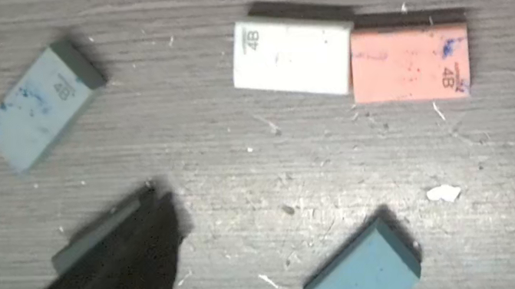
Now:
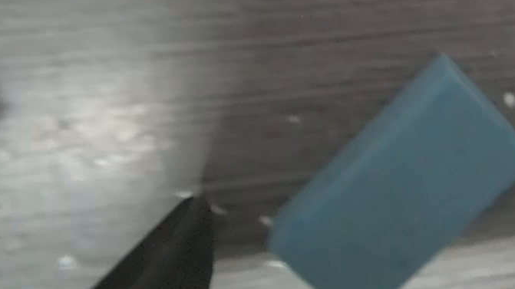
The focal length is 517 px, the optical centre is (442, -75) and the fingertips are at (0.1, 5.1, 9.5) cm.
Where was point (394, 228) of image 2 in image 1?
out of view
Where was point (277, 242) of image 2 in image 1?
out of view
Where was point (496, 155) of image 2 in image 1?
[403, 274]
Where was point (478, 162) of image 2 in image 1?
[394, 277]
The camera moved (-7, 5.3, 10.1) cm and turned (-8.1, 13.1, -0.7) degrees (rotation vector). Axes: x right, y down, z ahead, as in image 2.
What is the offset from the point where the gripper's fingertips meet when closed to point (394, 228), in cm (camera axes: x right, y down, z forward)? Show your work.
Same point in image 1: out of view, so can't triangulate
Depth by eye ≈ 9.2 cm
Right of the camera ≈ -0.8 cm
Down from the camera ≈ 5.0 cm
Offset = (right, down, depth) - fingertips = (-0.8, 5.0, 9.2) - (0.1, 5.1, 9.5) = (-0.9, -0.1, -0.3) cm
Between the fingers? yes
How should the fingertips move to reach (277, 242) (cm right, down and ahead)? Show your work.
Same point in image 1: out of view, so can't triangulate
Depth by eye ≈ 8.9 cm
Right of the camera ≈ -2.9 cm
Down from the camera ≈ 5.1 cm
Offset = (right, down, depth) - fingertips = (-2.9, 5.1, 8.9) - (0.1, 5.1, 9.5) = (-3.0, 0.0, -0.6) cm
Between the fingers? maybe
